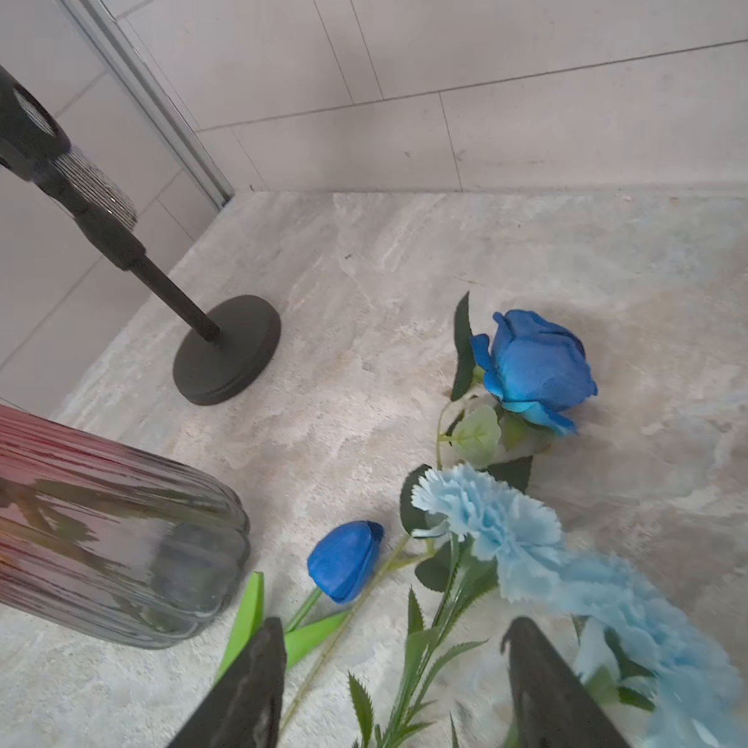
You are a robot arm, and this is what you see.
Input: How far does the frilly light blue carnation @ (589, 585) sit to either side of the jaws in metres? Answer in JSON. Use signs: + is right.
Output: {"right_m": 0.073}
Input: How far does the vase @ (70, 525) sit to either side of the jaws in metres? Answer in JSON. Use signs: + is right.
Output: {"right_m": -0.165}
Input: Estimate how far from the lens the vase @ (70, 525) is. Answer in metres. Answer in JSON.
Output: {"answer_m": 0.209}
